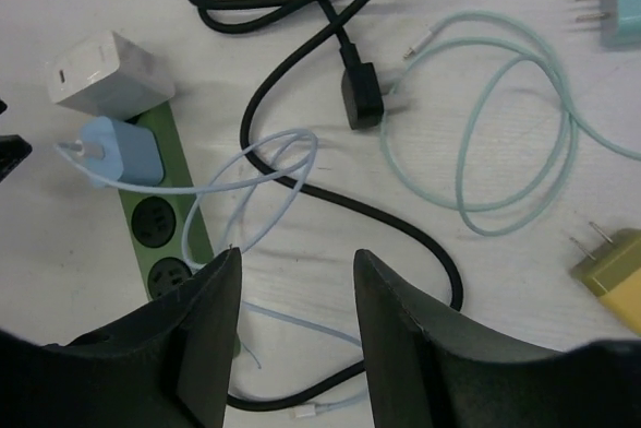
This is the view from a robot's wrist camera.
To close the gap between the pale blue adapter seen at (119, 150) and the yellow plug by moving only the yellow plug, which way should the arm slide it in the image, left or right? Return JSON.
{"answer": "left"}
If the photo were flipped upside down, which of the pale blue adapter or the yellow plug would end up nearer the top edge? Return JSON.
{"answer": "the yellow plug"}
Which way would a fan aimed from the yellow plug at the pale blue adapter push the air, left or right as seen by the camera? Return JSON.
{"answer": "left"}
